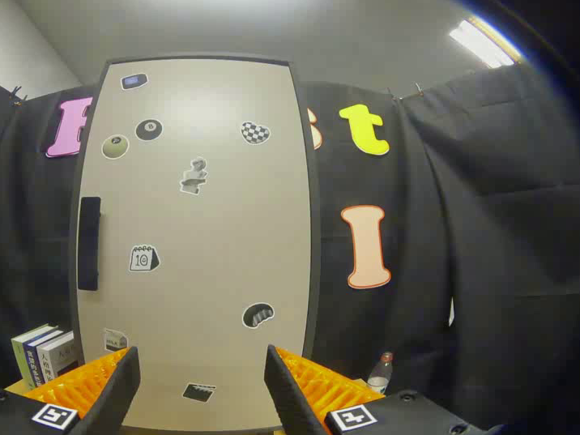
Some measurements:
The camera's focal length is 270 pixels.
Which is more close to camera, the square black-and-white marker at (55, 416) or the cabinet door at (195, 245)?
the square black-and-white marker
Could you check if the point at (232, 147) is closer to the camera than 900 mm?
yes
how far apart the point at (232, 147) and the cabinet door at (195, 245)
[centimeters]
18.2 cm
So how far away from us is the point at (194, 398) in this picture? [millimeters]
316 mm
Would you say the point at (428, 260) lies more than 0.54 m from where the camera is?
yes
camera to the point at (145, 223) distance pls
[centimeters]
33.6 cm
